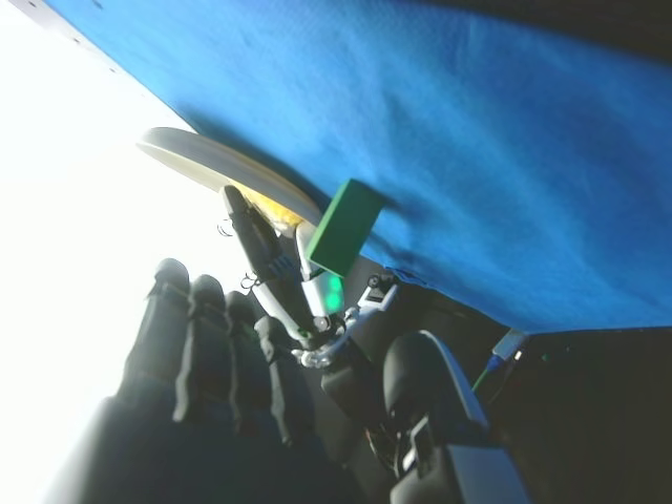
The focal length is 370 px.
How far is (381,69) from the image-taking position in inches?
3.90

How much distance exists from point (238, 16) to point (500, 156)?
0.299ft

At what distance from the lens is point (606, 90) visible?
68 mm

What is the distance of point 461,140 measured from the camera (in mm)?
113

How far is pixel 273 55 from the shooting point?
0.121 m

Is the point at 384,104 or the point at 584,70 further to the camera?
the point at 384,104

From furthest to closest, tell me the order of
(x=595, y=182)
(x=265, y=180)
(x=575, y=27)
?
(x=265, y=180), (x=595, y=182), (x=575, y=27)

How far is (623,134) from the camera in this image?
0.076 metres

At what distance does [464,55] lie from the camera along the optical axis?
0.256ft

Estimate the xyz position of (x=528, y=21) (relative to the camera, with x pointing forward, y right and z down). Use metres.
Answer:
(0.063, 0.033, -0.048)

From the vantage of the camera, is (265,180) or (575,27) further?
(265,180)

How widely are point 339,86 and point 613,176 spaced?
0.281 feet

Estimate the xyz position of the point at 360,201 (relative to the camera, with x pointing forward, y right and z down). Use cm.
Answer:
(22.4, 1.0, -5.1)

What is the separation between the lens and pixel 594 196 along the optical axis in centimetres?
10.3

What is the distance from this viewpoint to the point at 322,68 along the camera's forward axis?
0.374 ft

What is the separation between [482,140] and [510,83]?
0.028 metres

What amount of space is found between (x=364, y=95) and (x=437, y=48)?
0.132 ft

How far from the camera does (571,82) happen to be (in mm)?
70

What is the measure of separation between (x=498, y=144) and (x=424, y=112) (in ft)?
0.078

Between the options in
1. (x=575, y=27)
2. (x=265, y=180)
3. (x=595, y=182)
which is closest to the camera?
(x=575, y=27)

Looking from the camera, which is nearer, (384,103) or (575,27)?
(575,27)

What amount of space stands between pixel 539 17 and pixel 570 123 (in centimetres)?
2.8

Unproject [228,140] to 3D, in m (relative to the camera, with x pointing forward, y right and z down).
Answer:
(0.282, -0.091, -0.114)
